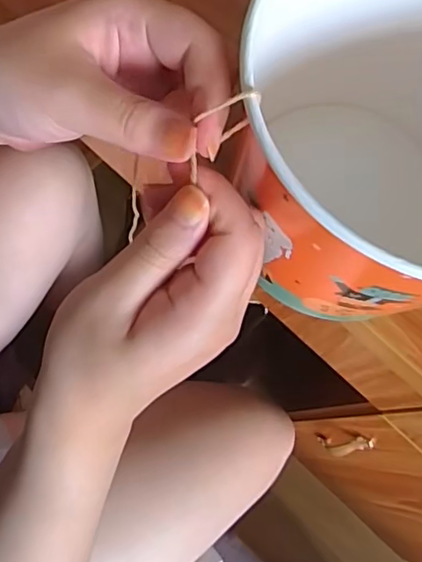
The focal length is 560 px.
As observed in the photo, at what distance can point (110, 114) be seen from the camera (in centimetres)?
21.4

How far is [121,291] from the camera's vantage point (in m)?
0.22

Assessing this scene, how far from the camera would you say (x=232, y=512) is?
50.3 centimetres

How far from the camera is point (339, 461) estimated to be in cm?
72.1

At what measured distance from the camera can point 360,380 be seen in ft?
1.57

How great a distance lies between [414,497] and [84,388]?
490 mm

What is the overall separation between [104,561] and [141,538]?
0.04 meters

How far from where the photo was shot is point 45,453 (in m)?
0.25

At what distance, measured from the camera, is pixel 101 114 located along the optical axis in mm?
215

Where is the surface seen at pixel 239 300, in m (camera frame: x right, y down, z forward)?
(0.010, 0.009, 0.227)

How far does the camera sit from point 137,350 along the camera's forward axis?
21.9 centimetres

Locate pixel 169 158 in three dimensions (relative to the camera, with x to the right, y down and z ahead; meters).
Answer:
(-0.017, -0.046, 0.215)

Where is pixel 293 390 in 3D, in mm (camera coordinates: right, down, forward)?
(127, 182, 928)

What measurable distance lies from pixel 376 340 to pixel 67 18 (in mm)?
235

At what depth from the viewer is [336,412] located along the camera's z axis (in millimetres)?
605

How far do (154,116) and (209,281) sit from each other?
6.6 centimetres
